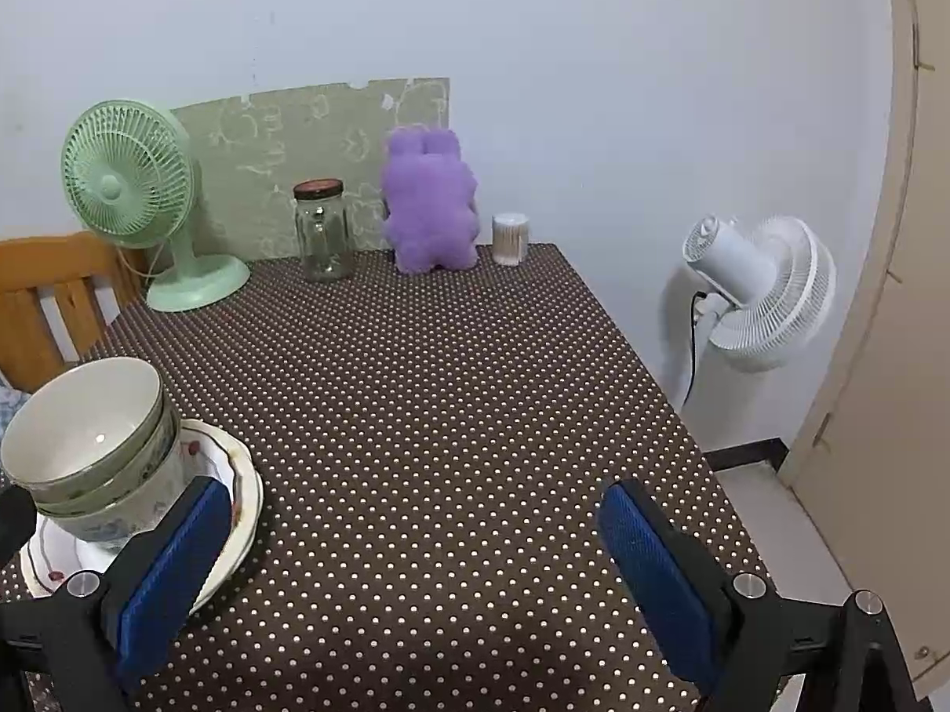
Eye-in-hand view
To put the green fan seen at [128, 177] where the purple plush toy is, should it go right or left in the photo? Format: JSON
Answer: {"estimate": "right"}
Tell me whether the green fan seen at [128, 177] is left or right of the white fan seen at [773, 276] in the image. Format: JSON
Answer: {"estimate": "left"}
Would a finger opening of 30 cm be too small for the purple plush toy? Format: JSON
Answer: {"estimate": false}
